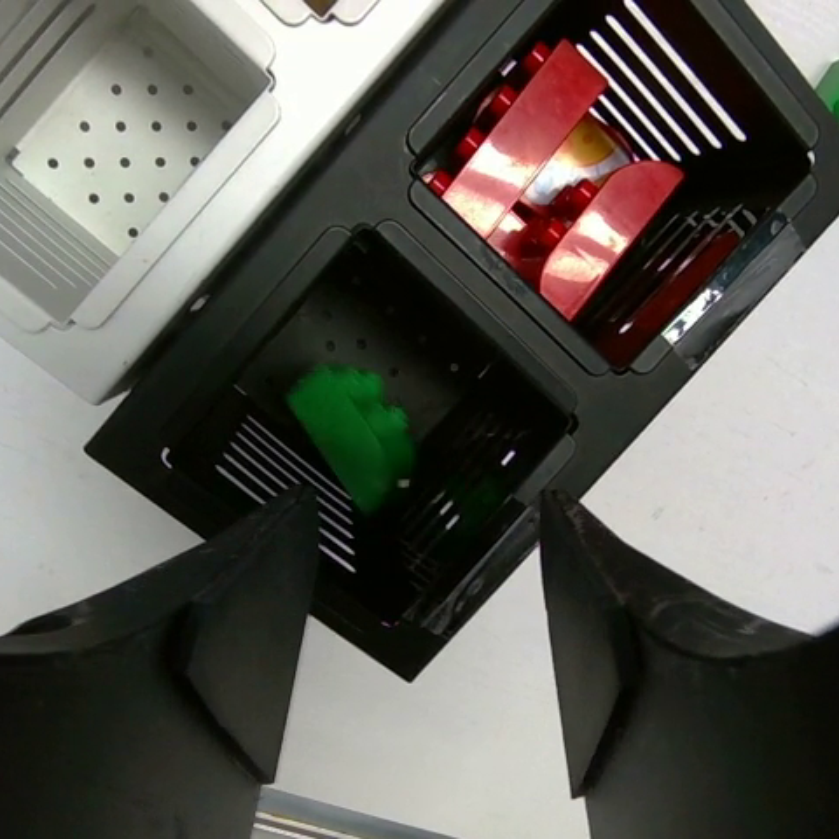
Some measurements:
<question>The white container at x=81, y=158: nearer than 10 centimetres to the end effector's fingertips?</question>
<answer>nope</answer>
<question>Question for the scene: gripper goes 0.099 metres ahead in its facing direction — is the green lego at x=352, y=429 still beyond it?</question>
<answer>nope</answer>
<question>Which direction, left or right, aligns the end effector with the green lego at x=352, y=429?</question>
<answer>left</answer>
